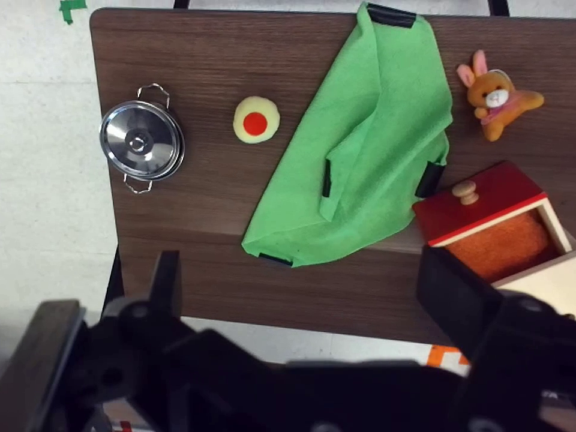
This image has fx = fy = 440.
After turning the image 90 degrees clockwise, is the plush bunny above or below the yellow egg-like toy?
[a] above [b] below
b

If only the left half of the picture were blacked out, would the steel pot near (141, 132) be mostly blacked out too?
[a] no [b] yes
b

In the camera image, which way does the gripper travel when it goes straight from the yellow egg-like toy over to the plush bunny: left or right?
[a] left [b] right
b

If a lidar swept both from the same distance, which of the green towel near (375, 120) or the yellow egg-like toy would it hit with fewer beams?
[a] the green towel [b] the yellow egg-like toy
b

